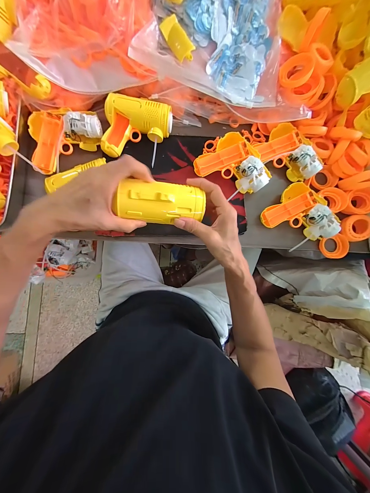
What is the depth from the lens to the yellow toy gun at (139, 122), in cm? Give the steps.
Edge pixels: (104, 133), (171, 132)
Actual size across the view ≈ 13.7 cm
Size in pixels = √((171 - 104)² + (133 - 132)²) = 67 px
Focal length ≈ 180 px
Distance = focal length · actual size / size in pixels = 180 · 13.7 / 67 = 36.8 cm
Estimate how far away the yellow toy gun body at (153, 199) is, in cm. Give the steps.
Edge pixels: (113, 198), (205, 208)
Actual size across the view ≈ 13.0 cm
Size in pixels = √((205 - 113)² + (208 - 198)²) = 93 px
Distance = focal length · actual size / size in pixels = 180 · 13.0 / 93 = 25.2 cm
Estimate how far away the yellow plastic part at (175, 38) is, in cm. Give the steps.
Edge pixels: (164, 18), (191, 60)
Actual size across the view ≈ 9.0 cm
Size in pixels = √((191 - 164)² + (60 - 18)²) = 50 px
Distance = focal length · actual size / size in pixels = 180 · 9.0 / 50 = 32.4 cm
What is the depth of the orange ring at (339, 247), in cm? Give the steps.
Edge pixels: (318, 246), (349, 246)
Actual size across the view ≈ 7.0 cm
Size in pixels = 349 - 318 = 31 px
Distance = focal length · actual size / size in pixels = 180 · 7.0 / 31 = 40.6 cm
